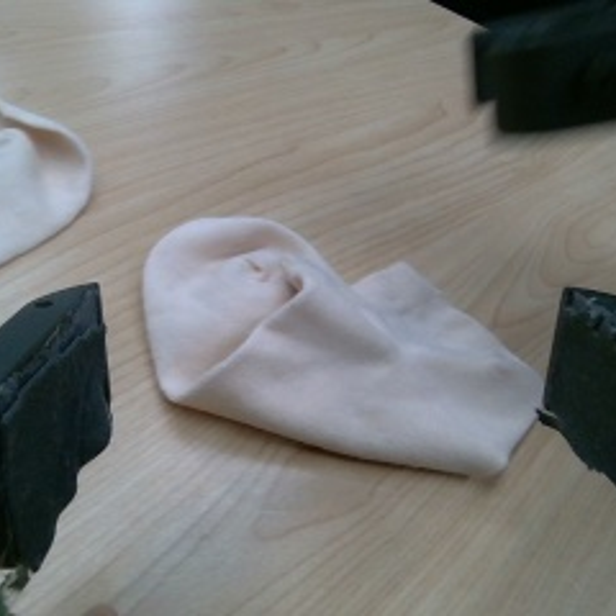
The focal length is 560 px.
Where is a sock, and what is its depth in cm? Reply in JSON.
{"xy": [358, 368], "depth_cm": 17.1}
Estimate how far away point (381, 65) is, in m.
0.381
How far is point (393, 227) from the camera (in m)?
0.246
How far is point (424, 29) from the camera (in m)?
0.464
